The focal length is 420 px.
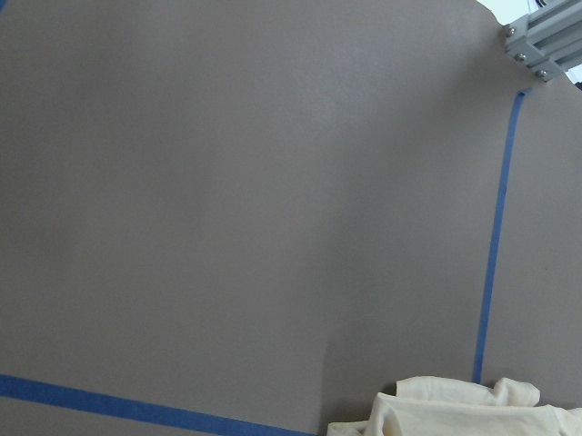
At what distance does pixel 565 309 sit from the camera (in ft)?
1.346

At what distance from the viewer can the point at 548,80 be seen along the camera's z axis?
1.404 ft

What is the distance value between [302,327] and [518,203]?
0.825ft

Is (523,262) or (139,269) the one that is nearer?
(139,269)

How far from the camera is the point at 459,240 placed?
1.175 feet

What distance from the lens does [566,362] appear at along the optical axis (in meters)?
0.402

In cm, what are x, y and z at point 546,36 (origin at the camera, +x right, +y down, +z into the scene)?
(23.1, -16.7, 38.1)

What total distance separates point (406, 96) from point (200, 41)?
17.2 centimetres

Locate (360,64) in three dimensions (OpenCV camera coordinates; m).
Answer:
(0.054, -0.123, 0.333)

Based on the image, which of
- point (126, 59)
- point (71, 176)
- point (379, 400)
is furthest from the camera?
point (379, 400)

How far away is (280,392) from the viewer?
0.271m

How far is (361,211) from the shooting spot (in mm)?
317

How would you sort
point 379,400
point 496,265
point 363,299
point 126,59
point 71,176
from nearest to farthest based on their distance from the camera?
point 71,176
point 126,59
point 379,400
point 363,299
point 496,265

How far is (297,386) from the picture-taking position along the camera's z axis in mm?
277

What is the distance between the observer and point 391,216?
329mm

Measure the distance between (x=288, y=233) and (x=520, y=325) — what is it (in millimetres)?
242

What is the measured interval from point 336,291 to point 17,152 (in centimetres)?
21.1

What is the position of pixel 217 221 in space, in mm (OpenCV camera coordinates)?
(-47, 0, 267)

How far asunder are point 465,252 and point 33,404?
0.321 metres

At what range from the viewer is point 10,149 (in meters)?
0.222

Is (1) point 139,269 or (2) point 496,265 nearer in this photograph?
(1) point 139,269

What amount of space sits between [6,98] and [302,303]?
0.209 m

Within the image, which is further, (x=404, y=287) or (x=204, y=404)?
(x=404, y=287)
